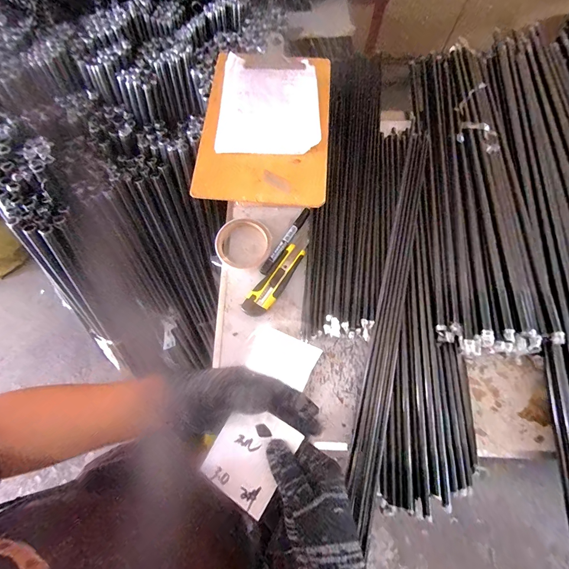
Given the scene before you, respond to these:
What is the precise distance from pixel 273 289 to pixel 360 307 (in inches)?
5.34

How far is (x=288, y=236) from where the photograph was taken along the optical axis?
0.539 metres

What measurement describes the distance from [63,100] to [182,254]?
44.2 centimetres

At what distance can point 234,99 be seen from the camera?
49.1cm

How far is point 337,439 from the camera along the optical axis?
46.2cm

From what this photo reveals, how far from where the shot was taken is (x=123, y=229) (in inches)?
29.16

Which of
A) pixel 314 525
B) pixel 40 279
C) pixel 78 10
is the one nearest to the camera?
pixel 314 525

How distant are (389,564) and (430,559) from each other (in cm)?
13.5

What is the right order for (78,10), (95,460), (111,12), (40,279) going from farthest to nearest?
1. (40,279)
2. (78,10)
3. (111,12)
4. (95,460)

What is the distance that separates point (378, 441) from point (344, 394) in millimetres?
72

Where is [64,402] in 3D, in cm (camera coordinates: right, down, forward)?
(-24.2, 12.9, 34.4)

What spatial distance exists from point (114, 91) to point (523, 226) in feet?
2.727

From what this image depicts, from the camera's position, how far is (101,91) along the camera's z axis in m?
0.682

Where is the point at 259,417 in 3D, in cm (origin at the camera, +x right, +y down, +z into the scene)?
(-2.7, 13.9, 34.4)

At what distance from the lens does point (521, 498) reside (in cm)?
121.3

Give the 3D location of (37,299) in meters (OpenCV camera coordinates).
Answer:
(-1.036, 0.062, 1.288)

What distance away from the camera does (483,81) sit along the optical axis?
1.950ft

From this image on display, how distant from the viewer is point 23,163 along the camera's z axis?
0.631 metres

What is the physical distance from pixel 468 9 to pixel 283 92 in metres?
1.572

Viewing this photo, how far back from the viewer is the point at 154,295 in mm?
897

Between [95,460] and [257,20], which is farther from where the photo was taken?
[257,20]

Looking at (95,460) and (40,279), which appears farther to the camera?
(40,279)

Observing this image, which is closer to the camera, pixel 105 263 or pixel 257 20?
pixel 257 20
